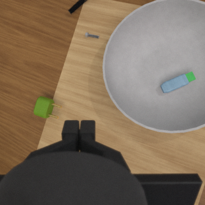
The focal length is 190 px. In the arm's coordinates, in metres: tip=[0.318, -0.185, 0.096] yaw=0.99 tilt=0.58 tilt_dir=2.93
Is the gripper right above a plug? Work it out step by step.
Plug: at (177, 82)
Spot straight below the gripper: (112, 123)
Error right in the image ≈ 0.099 m
Error up in the image ≈ 0.062 m
Image right, in the arm's axes = (cos(yaw), sin(yaw)) = (cos(0.99), sin(0.99)) = (0.549, 0.836)
Image up, in the arm's axes = (-sin(yaw), cos(yaw)) = (-0.836, 0.549)
Move = error right * image right + error up * image up = 0.099 * (0.549, 0.836) + 0.062 * (-0.836, 0.549) = (0.003, 0.117) m
New position = tip + move = (0.318, -0.185) + (0.003, 0.117) = (0.321, -0.068) m
Distance to move = sqrt(0.003^2 + 0.117^2) = 0.117 m
Lined up (within 0.02 m)? 0.117 >= 0.02, so no
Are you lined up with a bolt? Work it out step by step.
Bolt: at (91, 35)
Spot straight below the gripper: (112, 123)
Error right in the image ≈ -0.036 m
Error up in the image ≈ 0.150 m
Image right, in the arm's axes = (cos(yaw), sin(yaw)) = (cos(0.99), sin(0.99)) = (0.549, 0.836)
Image up, in the arm's axes = (-sin(yaw), cos(yaw)) = (-0.836, 0.549)
Move = error right * image right + error up * image up = -0.036 * (0.549, 0.836) + 0.150 * (-0.836, 0.549) = (-0.145, 0.052) m
New position = tip + move = (0.318, -0.185) + (-0.145, 0.052) = (0.173, -0.133) m
Distance to move = sqrt((-0.145)^2 + 0.052^2) = 0.154 m
Lined up (within 0.02 m)? 0.154 >= 0.02, so no
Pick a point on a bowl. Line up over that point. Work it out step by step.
Bowl: at (167, 55)
Spot straight below the gripper: (112, 123)
Error right in the image ≈ 0.089 m
Error up in the image ≈ 0.109 m
Image right, in the arm's axes = (cos(yaw), sin(yaw)) = (cos(0.99), sin(0.99)) = (0.549, 0.836)
Image up, in the arm's axes = (-sin(yaw), cos(yaw)) = (-0.836, 0.549)
Move = error right * image right + error up * image up = 0.089 * (0.549, 0.836) + 0.109 * (-0.836, 0.549) = (-0.042, 0.134) m
New position = tip + move = (0.318, -0.185) + (-0.042, 0.134) = (0.276, -0.051) m
Distance to move = sqrt((-0.042)^2 + 0.134^2) = 0.140 m
Already lined up (within 0.02 m)? 0.140 >= 0.02, so no
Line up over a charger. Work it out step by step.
Charger: at (45, 107)
Spot straight below the gripper: (112, 123)
Error right in the image ≈ -0.110 m
Error up in the image ≈ 0.025 m
Image right, in the arm's axes = (cos(yaw), sin(yaw)) = (cos(0.99), sin(0.99)) = (0.549, 0.836)
Image up, in the arm's axes = (-sin(yaw), cos(yaw)) = (-0.836, 0.549)
Move = error right * image right + error up * image up = -0.110 * (0.549, 0.836) + 0.025 * (-0.836, 0.549) = (-0.081, -0.078) m
New position = tip + move = (0.318, -0.185) + (-0.081, -0.078) = (0.237, -0.263) m
Distance to move = sqrt((-0.081)^2 + (-0.078)^2) = 0.112 m
Already lined up (within 0.02 m)? 0.112 >= 0.02, so no
